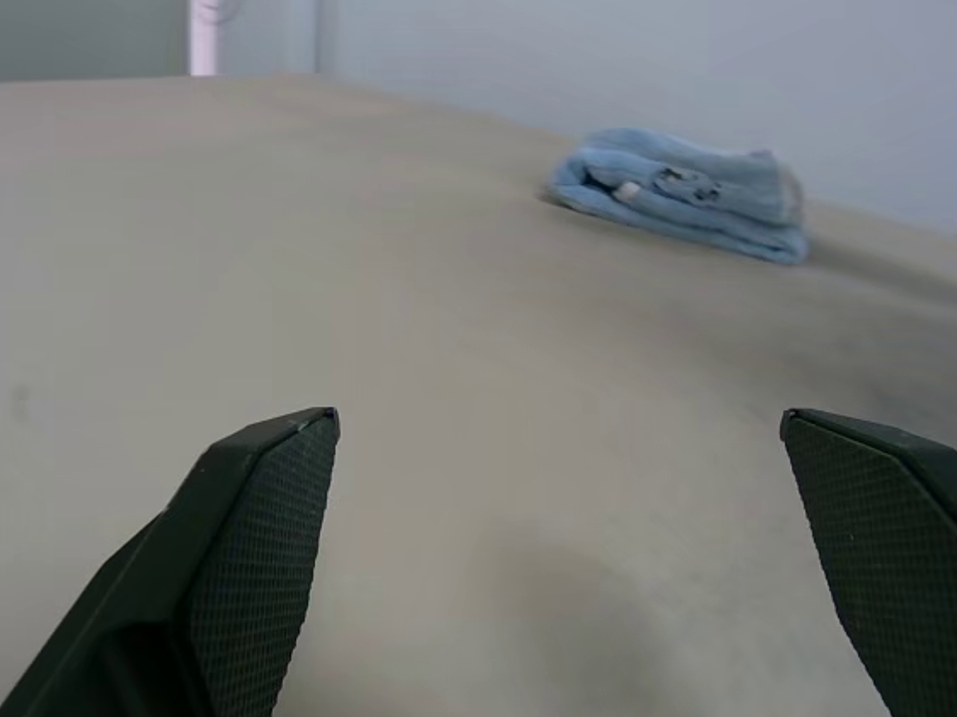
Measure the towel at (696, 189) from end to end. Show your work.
Physical size ≈ 16.7 cm
Edge pixels: (570, 157), (803, 216)
Size in pixels = √((803 - 570)² + (216 - 157)²) = 240 px
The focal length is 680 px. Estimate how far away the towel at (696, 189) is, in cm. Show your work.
Distance from the camera = focal length · physical size / size in pixels = 680 · 16.7 / 240 = 47.3 cm
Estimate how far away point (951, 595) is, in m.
0.066
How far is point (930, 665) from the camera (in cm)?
6.9
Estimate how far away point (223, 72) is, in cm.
87.3
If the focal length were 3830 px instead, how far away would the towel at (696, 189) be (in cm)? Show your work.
Distance from the camera = focal length · physical size / size in pixels = 3830 · 16.7 / 240 = 266.5 cm
